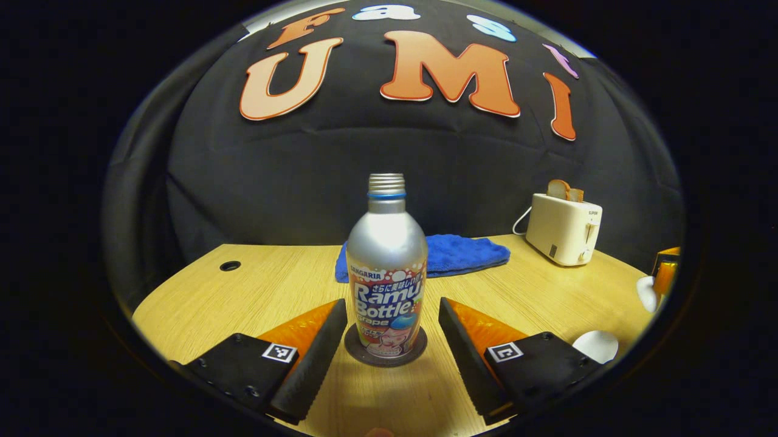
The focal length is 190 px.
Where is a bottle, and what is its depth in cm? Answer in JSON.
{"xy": [386, 273], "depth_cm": 11.2}
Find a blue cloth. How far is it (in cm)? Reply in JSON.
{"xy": [453, 255], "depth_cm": 34.5}
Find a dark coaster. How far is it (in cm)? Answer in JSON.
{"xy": [388, 362], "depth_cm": 13.9}
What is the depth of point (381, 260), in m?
0.111
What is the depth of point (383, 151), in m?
0.380
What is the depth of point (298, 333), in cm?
9.2
